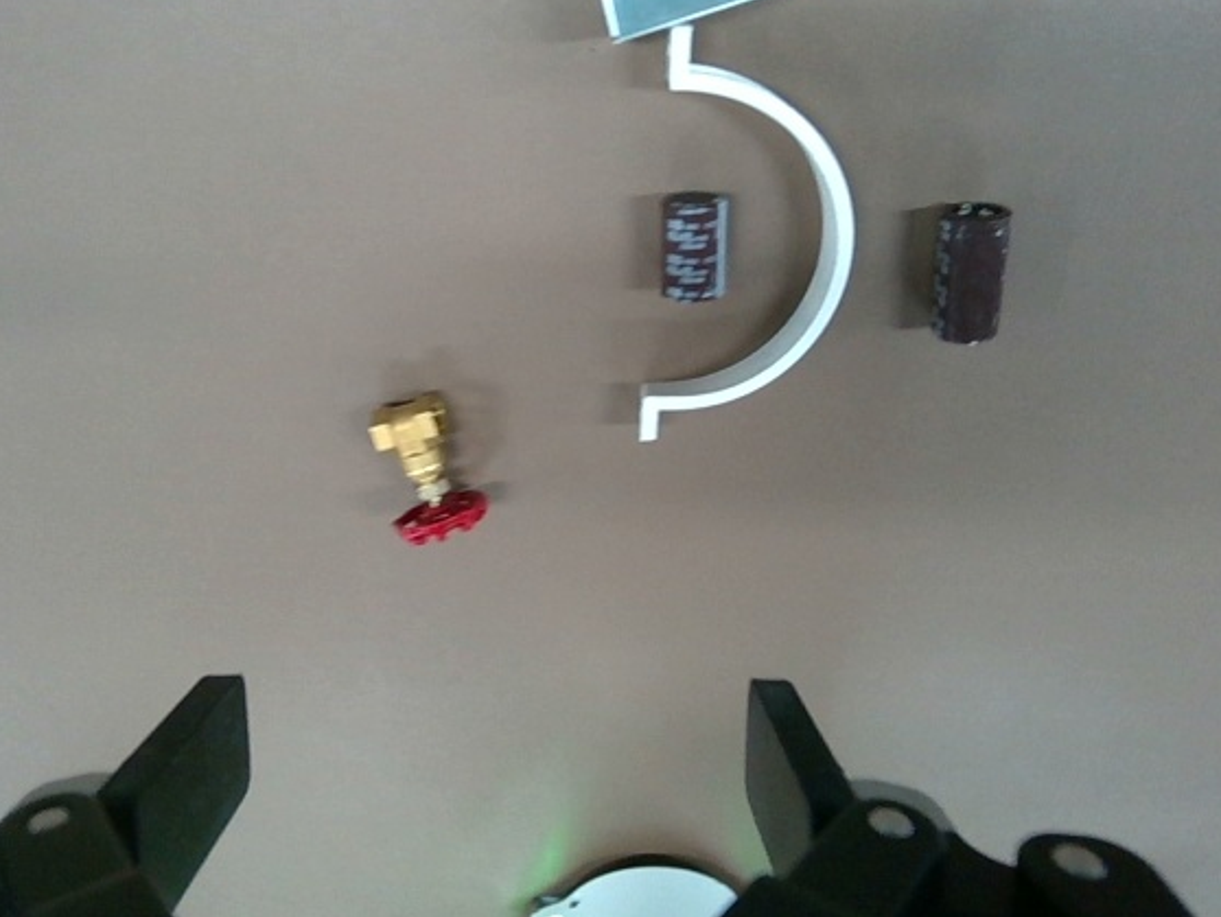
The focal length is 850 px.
Need the dark electrolytic capacitor at pixel 972,230's length. A rough figure will do. 7 cm
Let me know the depth of the dark electrolytic capacitor at pixel 972,230. A rough figure will do. 38 cm
